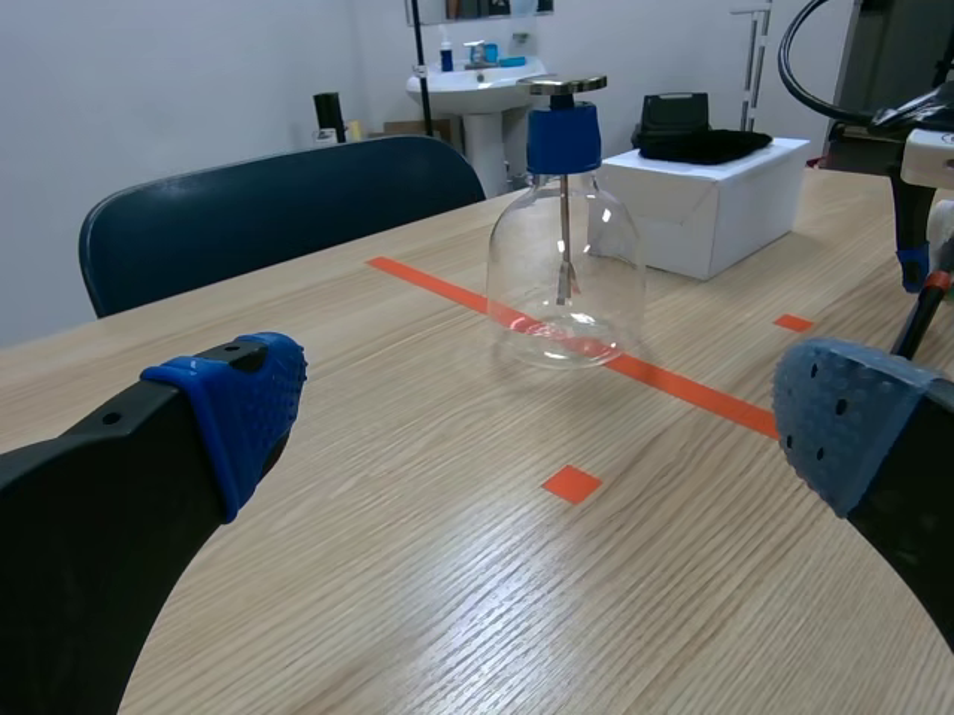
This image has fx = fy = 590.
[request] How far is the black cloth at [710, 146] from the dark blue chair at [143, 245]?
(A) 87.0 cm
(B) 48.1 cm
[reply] B
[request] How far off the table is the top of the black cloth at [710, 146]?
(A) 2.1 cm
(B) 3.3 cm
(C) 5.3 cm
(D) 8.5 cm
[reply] D
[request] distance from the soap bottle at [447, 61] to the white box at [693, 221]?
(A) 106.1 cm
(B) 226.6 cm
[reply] B
